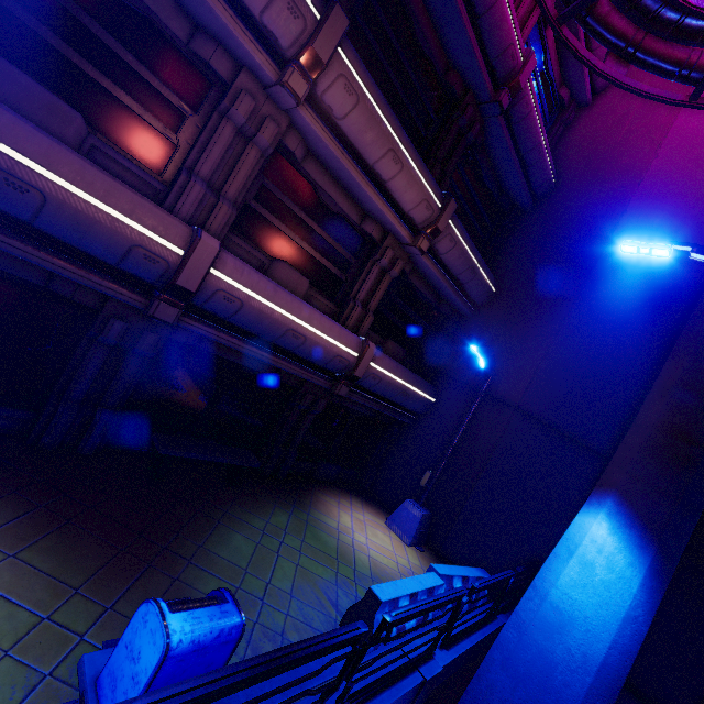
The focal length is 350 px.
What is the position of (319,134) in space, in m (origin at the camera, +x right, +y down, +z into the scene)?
(-0.66, -4.42, 7.16)

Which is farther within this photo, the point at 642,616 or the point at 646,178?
the point at 646,178

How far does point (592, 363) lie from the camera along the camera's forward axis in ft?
37.2

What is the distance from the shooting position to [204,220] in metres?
6.72

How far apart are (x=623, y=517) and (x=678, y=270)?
360 inches

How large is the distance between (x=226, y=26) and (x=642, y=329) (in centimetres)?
1347

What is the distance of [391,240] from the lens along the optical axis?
10000 millimetres

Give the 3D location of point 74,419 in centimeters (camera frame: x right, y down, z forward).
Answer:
(-511, 124, 647)

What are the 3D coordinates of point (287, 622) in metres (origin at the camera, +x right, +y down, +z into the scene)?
(-1.00, 4.20, 5.48)

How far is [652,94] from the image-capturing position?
997 centimetres

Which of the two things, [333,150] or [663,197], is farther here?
[663,197]

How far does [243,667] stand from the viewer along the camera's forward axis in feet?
8.71

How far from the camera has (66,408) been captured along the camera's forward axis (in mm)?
6281

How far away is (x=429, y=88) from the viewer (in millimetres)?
9656

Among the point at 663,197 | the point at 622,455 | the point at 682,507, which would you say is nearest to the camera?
the point at 682,507

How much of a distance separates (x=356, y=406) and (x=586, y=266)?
8911 millimetres

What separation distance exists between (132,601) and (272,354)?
496 centimetres

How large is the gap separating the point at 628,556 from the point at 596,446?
19.0 ft

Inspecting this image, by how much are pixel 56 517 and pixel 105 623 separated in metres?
1.86

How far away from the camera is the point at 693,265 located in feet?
37.2

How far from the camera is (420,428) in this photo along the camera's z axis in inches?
517

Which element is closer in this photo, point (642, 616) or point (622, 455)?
point (642, 616)

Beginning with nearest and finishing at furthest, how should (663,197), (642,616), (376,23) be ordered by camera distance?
(642,616) → (376,23) → (663,197)
